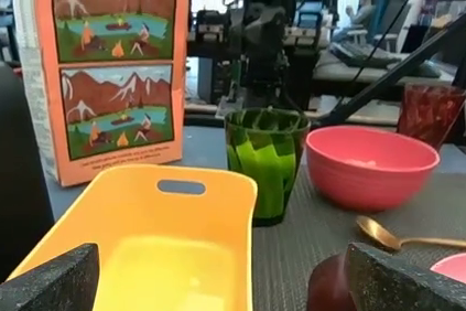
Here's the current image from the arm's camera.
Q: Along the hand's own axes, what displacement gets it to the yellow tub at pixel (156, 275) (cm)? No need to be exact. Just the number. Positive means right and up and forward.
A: (-4, -12, 19)
